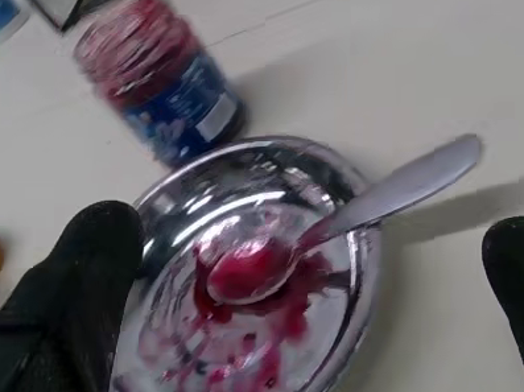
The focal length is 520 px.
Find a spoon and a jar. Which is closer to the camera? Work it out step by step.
Spoon: at (255, 269), depth ≈ 21.0 cm
Jar: at (143, 58), depth ≈ 24.4 cm
Comparison: 21.0 < 24.4
Closer to the camera: spoon
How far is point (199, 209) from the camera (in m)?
0.248
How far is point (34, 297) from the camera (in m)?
0.072
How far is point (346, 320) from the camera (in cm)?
16.8
